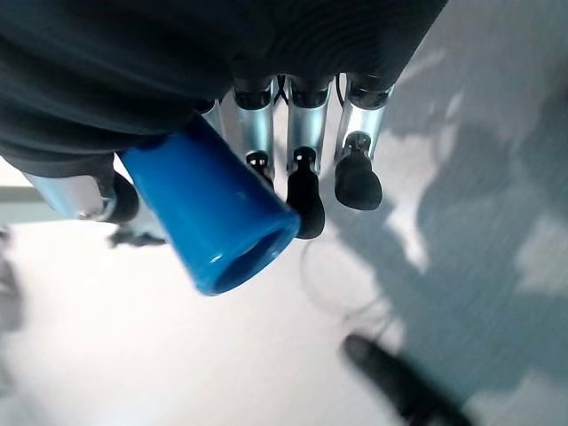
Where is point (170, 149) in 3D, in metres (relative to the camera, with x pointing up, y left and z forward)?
(0.024, 0.031, 0.086)

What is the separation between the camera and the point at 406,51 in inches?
2.91

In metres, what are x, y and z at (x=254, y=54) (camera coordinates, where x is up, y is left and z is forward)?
(0.038, 0.004, 0.062)

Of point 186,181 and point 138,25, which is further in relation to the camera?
point 186,181

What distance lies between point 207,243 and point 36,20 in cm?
5.4

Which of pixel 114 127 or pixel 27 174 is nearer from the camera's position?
pixel 114 127

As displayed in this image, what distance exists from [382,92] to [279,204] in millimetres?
70

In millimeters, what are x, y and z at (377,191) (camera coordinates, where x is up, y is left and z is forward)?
(15, -46, 120)

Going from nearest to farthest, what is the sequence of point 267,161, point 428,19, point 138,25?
1. point 138,25
2. point 428,19
3. point 267,161

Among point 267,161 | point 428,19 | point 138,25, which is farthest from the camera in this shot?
point 267,161

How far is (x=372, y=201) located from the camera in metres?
0.12

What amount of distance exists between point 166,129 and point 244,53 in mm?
25

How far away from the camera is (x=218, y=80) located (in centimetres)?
6.2

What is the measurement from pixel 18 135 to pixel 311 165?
0.351 ft

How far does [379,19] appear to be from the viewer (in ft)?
0.20

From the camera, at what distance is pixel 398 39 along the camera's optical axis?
0.223 ft

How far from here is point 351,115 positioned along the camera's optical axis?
123mm

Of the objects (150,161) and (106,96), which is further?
(150,161)

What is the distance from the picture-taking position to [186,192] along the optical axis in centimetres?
8.0

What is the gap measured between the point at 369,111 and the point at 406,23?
2.16 inches

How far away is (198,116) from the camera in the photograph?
0.09 m

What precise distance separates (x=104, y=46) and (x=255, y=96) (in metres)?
0.08

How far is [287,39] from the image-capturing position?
6.1 centimetres
